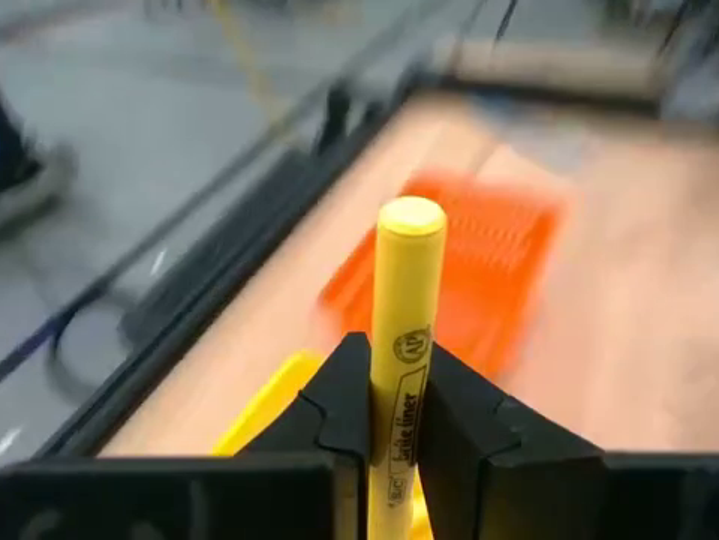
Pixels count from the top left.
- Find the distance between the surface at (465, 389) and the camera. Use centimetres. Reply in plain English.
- Along the camera's viewing axis, the surface at (465, 389) is 7.7 centimetres out.
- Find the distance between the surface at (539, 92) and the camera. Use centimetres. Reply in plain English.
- Along the camera's viewing axis, the surface at (539, 92) is 55.7 centimetres out.
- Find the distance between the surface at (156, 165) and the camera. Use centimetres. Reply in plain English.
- Along the camera's viewing axis, the surface at (156, 165) is 227.8 centimetres out.
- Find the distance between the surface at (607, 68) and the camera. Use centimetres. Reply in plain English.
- Along the camera's viewing axis, the surface at (607, 68) is 58.6 centimetres out.
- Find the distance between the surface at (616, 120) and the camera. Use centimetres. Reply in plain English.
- Along the camera's viewing axis, the surface at (616, 120) is 51.9 centimetres out.
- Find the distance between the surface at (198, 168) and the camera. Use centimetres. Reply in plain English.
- Along the camera's viewing axis, the surface at (198, 168) is 222.6 centimetres out.
